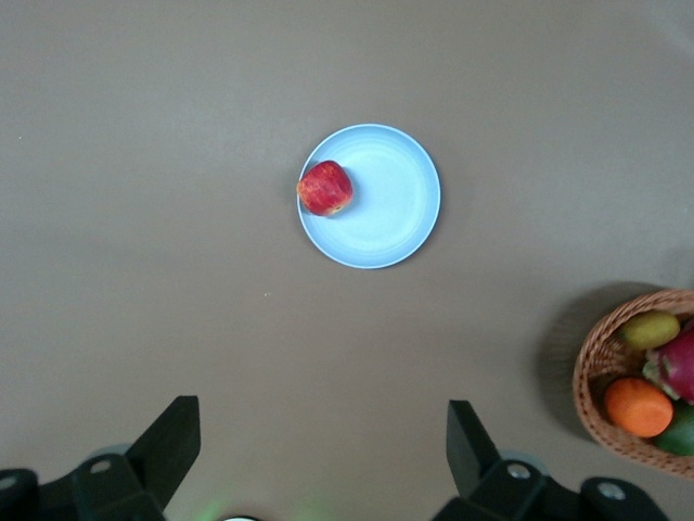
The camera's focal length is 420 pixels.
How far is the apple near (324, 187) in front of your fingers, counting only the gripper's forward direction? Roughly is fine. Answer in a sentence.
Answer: The fingertips would come level with the apple near (324, 187) after a forward move of 39 centimetres.
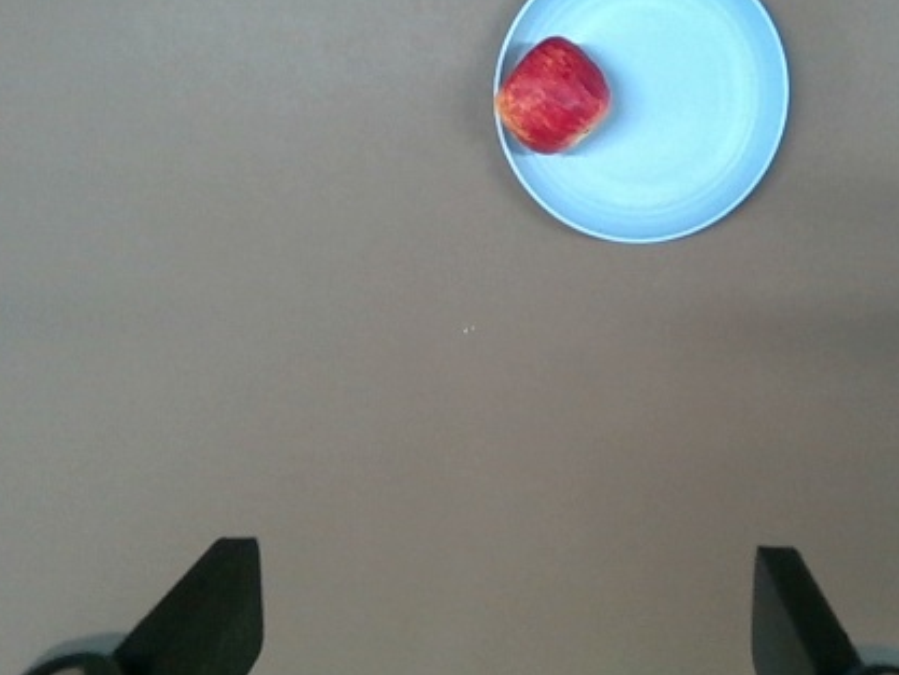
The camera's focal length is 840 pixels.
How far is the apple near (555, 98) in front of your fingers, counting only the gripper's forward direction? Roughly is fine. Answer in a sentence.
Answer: The fingertips would come level with the apple near (555, 98) after a forward move of 38 centimetres.
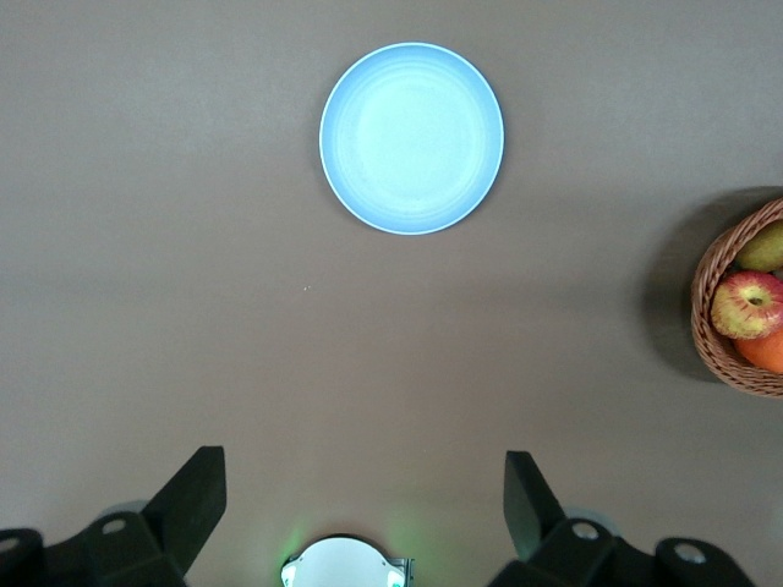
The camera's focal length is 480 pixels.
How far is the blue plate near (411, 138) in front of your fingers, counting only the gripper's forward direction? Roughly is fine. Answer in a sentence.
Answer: The fingertips would come level with the blue plate near (411, 138) after a forward move of 39 centimetres.
